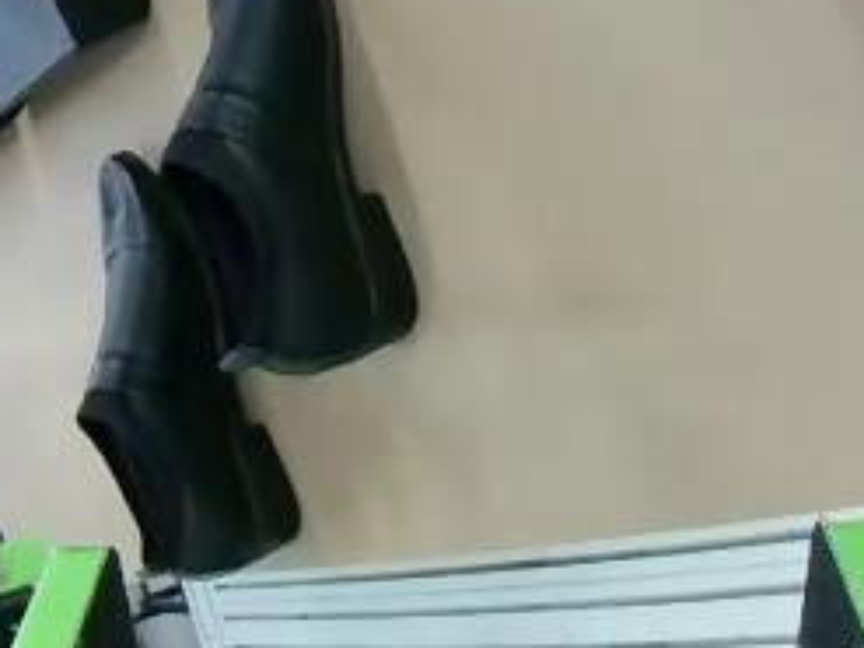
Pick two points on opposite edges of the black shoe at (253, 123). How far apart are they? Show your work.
Physical size ≈ 9.1 cm
Opposite edges: (170, 147), (342, 98)
Size in the image = √((342 - 170)² + (147 - 98)²) = 179 px
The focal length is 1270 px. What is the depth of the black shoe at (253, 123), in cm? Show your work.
Distance from the camera = focal length · physical size / size in the image = 1270 · 9.1 / 179 = 64.6 cm
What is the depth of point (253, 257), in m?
0.628
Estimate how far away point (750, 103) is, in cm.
48.2
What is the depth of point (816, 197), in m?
0.467
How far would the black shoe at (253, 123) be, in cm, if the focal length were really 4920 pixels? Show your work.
Distance from the camera = focal length · physical size / size in the image = 4920 · 9.1 / 179 = 250.1 cm
